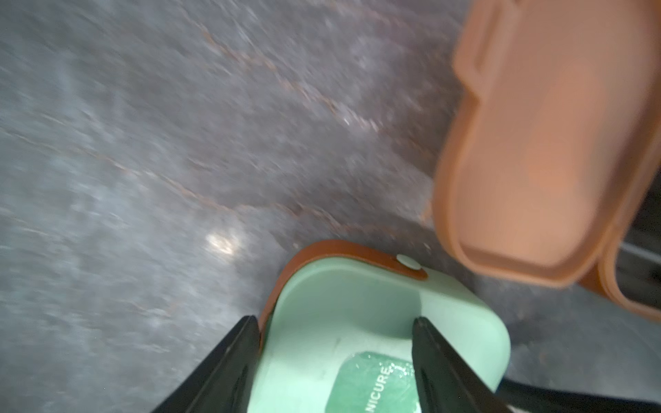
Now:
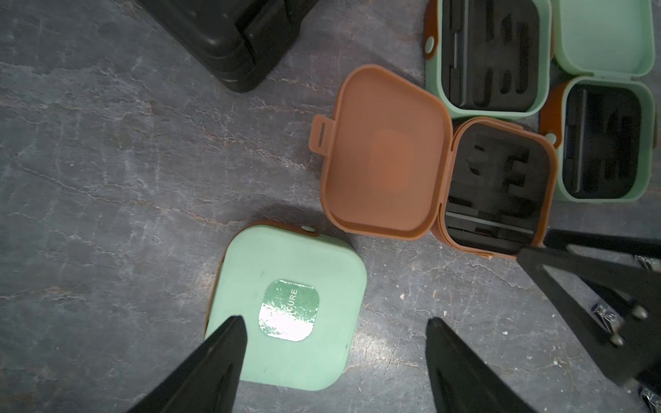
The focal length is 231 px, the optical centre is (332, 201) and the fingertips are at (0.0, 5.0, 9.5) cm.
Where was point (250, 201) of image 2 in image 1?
[277, 176]
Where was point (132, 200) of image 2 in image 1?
[74, 147]
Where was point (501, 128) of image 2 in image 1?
out of view
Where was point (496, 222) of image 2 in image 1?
out of view
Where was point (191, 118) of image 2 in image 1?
[183, 5]
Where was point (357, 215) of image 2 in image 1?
[487, 238]
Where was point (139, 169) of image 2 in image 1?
[87, 93]
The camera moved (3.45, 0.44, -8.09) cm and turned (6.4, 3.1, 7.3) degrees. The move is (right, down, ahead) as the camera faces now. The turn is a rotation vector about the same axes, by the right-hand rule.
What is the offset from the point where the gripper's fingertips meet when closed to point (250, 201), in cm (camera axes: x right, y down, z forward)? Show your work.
Match in image 1: (277, 176)
Lens distortion: small
Corrected for the turn = (277, 176) rotated by (-6.4, -3.1, -7.3) degrees = (263, 210)
Parallax in x = 263 − 250 = 13 px
Pixels from centre = 263 − 332 = -69 px
Depth = (focal length × move right − pixels from centre × move ahead) ÷ parallax = (231 × 3.45 − (-69) × (-8.09)) ÷ 13 = (796.95 − 558.21) ÷ 13 = 238.74 ÷ 13 = 18.4 cm
Right of the camera = (x − centre x) × depth ÷ focal length = (250 − 332) × 18.4 ÷ 231 = -6.5 cm
Down from the camera = (y − centre y) × depth ÷ focal length = (201 − 201) × 18.4 ÷ 231 = 0.0 cm
From the fingertips = (right, down, depth) − fingertips = (-6.5, 0.0, 18.4) − (0.0, 5.0, 9.5) = (-6.5, -5.0, 8.9) cm
Between the fingers? no
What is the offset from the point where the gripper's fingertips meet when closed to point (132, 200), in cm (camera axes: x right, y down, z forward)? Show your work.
Match in image 1: (74, 147)
Lens distortion: small
Corrected for the turn = (74, 147) rotated by (-6.4, -3.1, -7.3) degrees = (44, 206)
Parallax in x = 44 − 132 = -88 px
Pixels from centre = 44 − 332 = -288 px
Depth = (focal length × move right − pixels from centre × move ahead) ÷ parallax = (231 × 3.45 − (-288) × (-8.09)) ÷ (-88) = (796.95 − 2329.92) ÷ (-88) = -1532.97 ÷ (-88) = 17.4 cm
Right of the camera = (x − centre x) × depth ÷ focal length = (132 − 332) × 17.4 ÷ 231 = -15.1 cm
Down from the camera = (y − centre y) × depth ÷ focal length = (200 − 201) × 17.4 ÷ 231 = -0.1 cm
From the fingertips = (right, down, depth) − fingertips = (-15.1, -0.1, 17.4) − (0.0, 5.0, 9.5) = (-15.1, -5.1, 7.9) cm
Between the fingers? no
